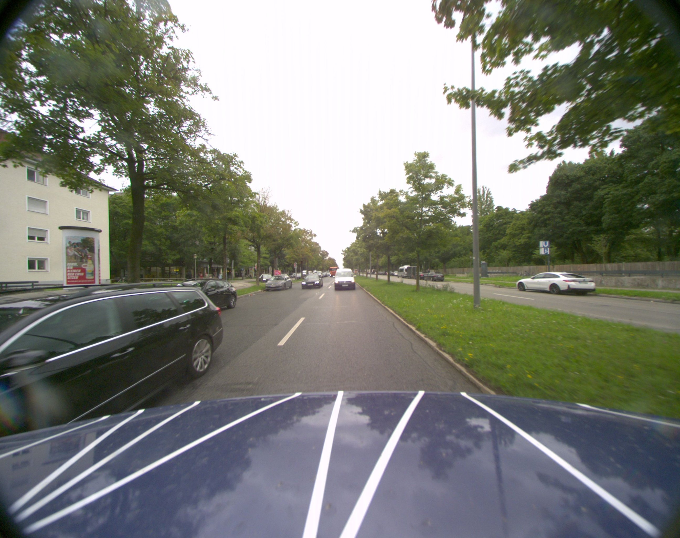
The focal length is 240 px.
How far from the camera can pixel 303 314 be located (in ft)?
31.0

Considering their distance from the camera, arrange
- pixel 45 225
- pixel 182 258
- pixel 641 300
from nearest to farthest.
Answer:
1. pixel 641 300
2. pixel 45 225
3. pixel 182 258

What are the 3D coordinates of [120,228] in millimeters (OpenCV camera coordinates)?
(-33515, -6503, 36257)

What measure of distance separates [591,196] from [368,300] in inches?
1745

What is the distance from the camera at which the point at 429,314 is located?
7.59 metres

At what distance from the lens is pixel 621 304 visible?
11205 millimetres

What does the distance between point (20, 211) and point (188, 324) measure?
33768 mm

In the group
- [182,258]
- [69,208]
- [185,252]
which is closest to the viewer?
[69,208]

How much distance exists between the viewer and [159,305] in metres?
3.24

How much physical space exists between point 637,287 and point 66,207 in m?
50.9

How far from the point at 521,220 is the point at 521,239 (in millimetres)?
4299

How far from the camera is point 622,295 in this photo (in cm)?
1372

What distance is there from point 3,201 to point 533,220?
219 feet

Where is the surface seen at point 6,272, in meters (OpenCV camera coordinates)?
(-29.63, 0.07, 21.12)

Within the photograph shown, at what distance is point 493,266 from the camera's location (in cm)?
5312

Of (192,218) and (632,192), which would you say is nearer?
(192,218)

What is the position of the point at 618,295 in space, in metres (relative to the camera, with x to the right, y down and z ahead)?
(16.00, 1.39, 13.79)

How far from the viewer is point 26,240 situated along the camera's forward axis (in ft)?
73.8

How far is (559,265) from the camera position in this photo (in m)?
37.2

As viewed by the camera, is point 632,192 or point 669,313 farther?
point 632,192

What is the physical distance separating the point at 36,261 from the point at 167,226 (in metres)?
15.4

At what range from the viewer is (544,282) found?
16.3m

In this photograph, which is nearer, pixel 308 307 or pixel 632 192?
pixel 308 307
